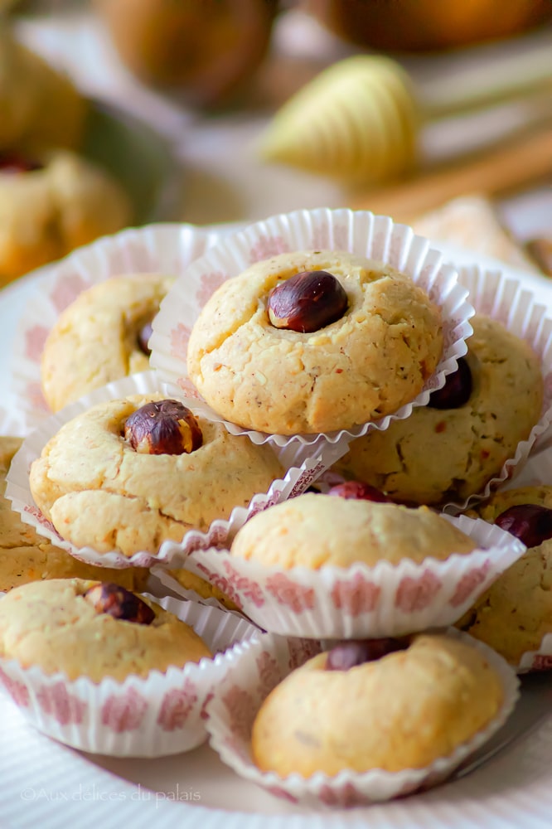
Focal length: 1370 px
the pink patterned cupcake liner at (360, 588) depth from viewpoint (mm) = 227
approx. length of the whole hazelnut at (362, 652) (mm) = 15
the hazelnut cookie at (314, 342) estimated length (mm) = 50
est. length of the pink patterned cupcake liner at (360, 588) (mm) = 59
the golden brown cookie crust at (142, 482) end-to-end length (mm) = 47
